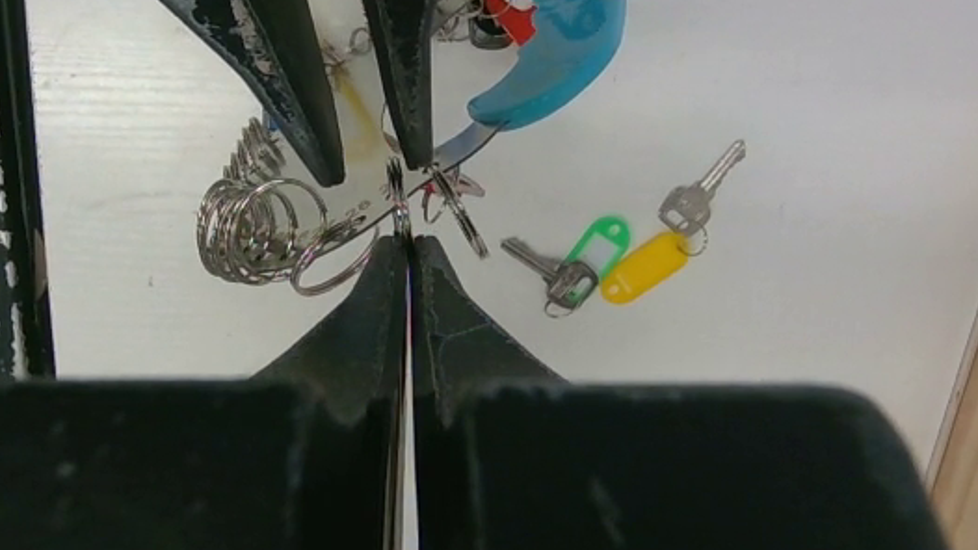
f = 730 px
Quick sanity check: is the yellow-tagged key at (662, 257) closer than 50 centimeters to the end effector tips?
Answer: yep
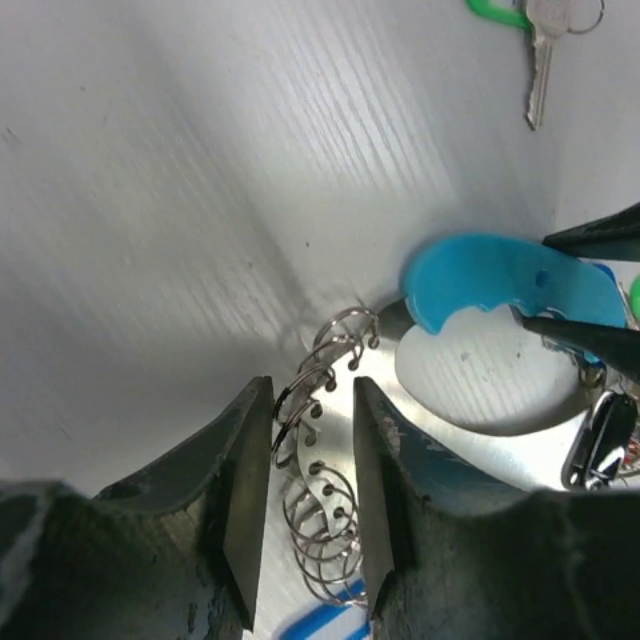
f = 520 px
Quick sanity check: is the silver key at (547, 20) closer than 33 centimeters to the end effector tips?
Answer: yep
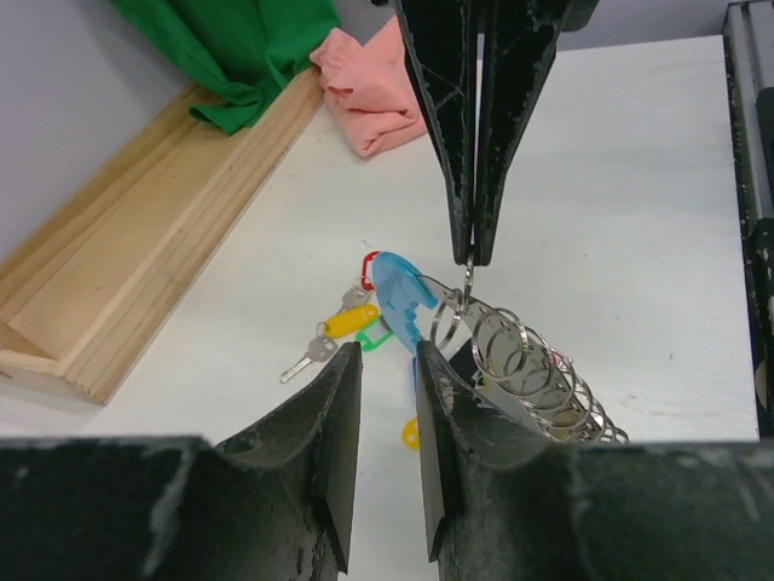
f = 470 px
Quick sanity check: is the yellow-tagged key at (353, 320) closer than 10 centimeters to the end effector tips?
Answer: nope
